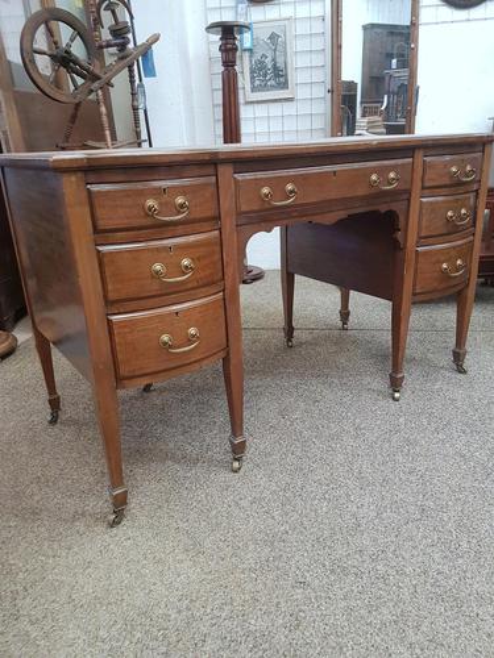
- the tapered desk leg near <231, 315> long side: 0.73 meters
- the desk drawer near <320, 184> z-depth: 1.67 meters
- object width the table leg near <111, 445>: 0.04 meters
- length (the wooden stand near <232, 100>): 1.08 meters
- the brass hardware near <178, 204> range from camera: 1.45 meters
